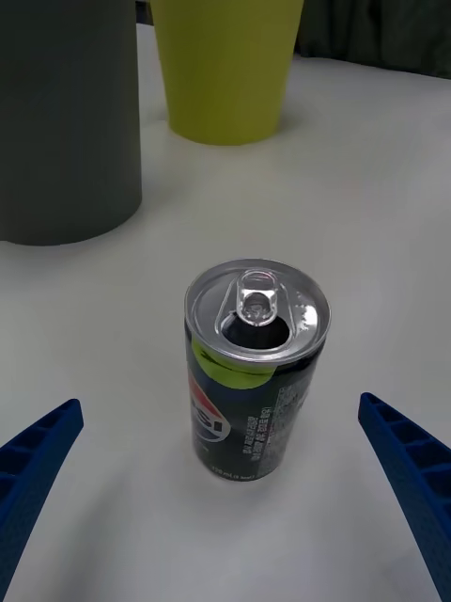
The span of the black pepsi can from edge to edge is 4.7 centimeters.
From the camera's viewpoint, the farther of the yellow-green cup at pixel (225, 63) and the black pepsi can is the yellow-green cup.
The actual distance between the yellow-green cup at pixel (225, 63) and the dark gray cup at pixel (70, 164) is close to 24.4 centimeters.
